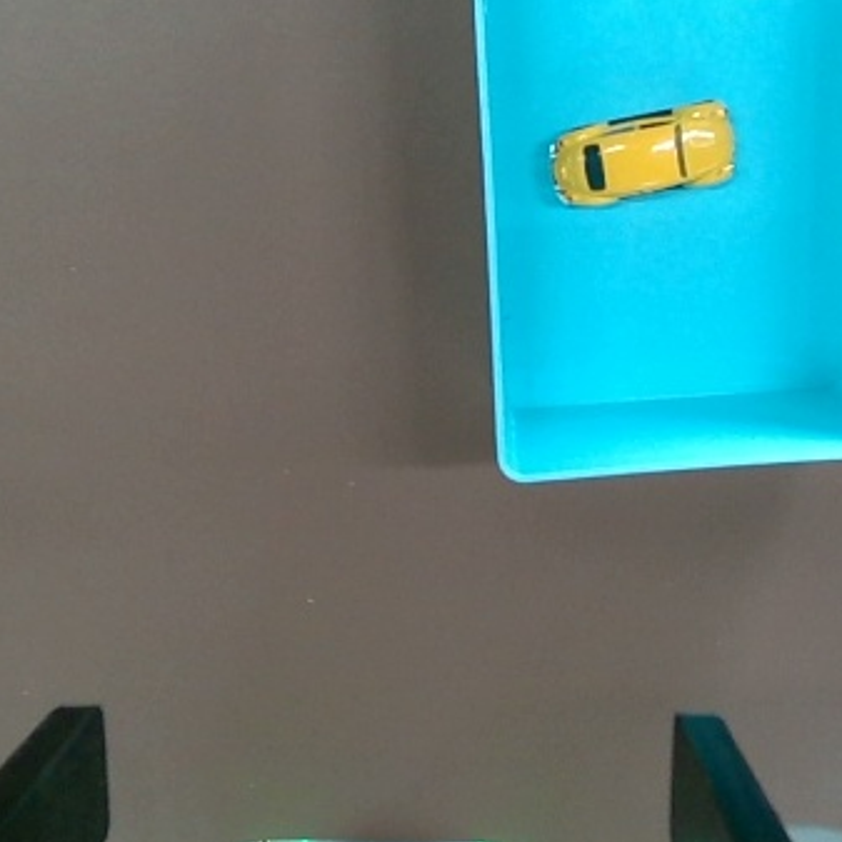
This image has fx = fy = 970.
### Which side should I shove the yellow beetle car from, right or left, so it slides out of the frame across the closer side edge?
left

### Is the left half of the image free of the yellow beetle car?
yes

